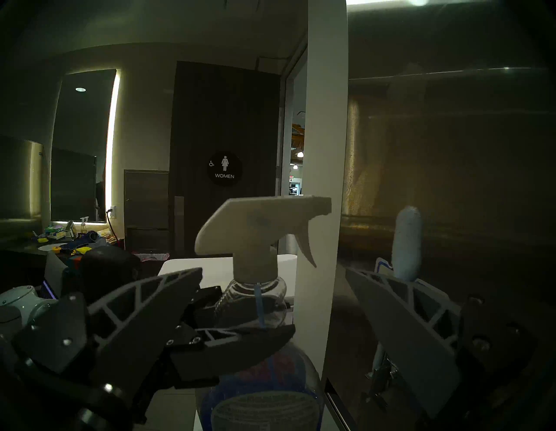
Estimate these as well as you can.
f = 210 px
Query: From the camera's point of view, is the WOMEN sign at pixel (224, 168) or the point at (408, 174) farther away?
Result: Farther: the WOMEN sign at pixel (224, 168)
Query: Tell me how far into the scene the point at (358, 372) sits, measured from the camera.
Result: It's 8.8 inches away.
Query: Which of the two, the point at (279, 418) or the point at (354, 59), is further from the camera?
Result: Probably the point at (354, 59).
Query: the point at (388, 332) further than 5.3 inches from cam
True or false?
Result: False.
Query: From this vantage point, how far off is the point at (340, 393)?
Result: 10.0 inches.
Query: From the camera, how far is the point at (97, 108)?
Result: That's 66.3 inches.
